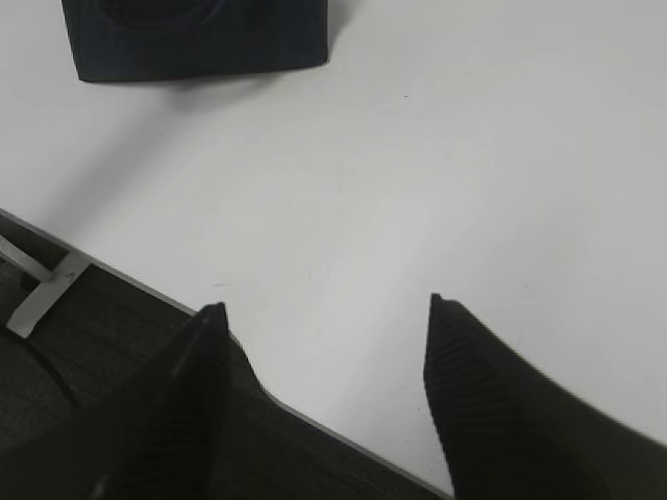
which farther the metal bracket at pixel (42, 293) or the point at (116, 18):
The metal bracket at pixel (42, 293).
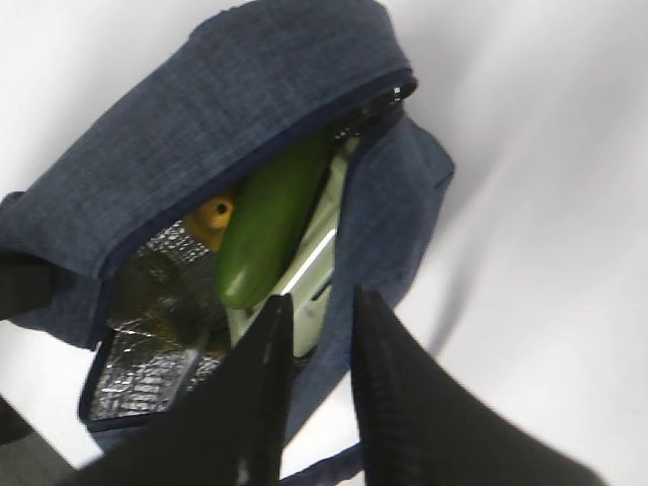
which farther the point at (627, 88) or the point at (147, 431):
The point at (627, 88).
